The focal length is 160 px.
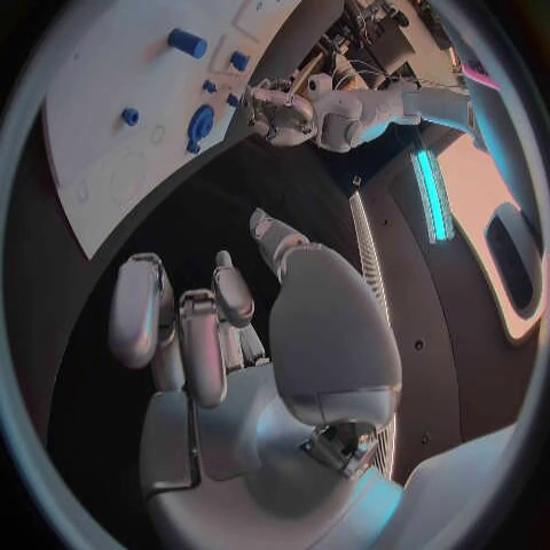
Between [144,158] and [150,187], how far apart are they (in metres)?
0.058

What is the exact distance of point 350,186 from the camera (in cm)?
255.3

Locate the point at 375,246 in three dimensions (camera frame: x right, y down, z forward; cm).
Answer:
(144.7, -30.9, 184.2)

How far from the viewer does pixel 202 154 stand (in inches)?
12.53

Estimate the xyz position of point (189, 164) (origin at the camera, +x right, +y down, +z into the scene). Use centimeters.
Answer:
(-18.7, -20.6, 29.8)

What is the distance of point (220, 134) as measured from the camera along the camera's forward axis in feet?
1.078

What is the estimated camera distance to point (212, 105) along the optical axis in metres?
0.213

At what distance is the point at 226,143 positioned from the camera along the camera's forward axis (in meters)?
0.416

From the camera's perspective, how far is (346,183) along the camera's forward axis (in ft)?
8.344

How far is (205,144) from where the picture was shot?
0.295m

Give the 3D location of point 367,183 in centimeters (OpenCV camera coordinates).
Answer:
(193.5, -145.6, 254.3)

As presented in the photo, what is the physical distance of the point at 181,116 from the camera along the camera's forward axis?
16.1 cm

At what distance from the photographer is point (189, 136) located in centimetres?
21.1

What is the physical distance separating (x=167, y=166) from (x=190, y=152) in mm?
52
